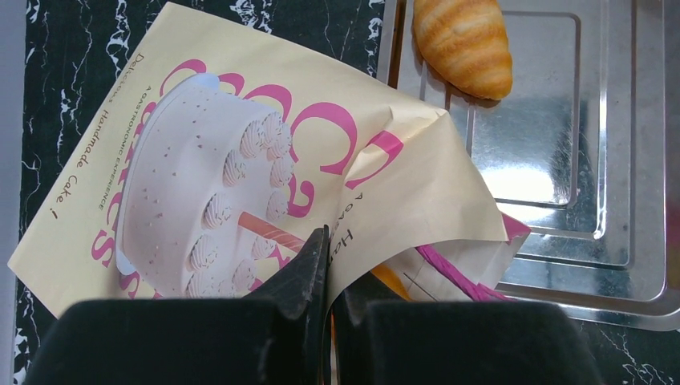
Operator: Would you say point (336, 53) is behind point (624, 236), depth-wise, from the camera's view?
Robot: yes
Operator: How far is the metal tray at (521, 160) away from point (624, 236)?
Robot: 9.6 cm
Operator: Looking at this photo, what's the depth of the metal tray at (521, 160)?
Robot: 29.1 cm
Operator: distance from point (571, 49) to point (39, 151)?
Robot: 52.7 cm
Operator: Is the camera closer to point (334, 127) than to point (44, 56)?
Robot: yes
Operator: distance camera point (39, 151)
Robot: 35.8 cm
